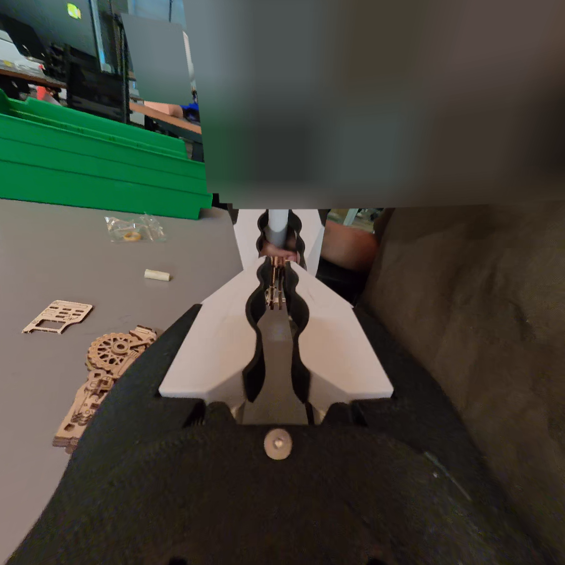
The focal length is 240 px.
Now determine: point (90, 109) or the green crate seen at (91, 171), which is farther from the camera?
point (90, 109)
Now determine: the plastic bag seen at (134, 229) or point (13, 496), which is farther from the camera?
the plastic bag seen at (134, 229)
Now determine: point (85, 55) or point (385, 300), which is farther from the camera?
point (85, 55)
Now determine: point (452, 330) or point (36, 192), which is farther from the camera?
point (36, 192)
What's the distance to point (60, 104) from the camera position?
approximately 215.3 centimetres
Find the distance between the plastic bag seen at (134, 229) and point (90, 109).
approximately 316.2 centimetres
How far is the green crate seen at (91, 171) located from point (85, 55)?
approximately 300.8 centimetres
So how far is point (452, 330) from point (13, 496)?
approximately 25.9 centimetres
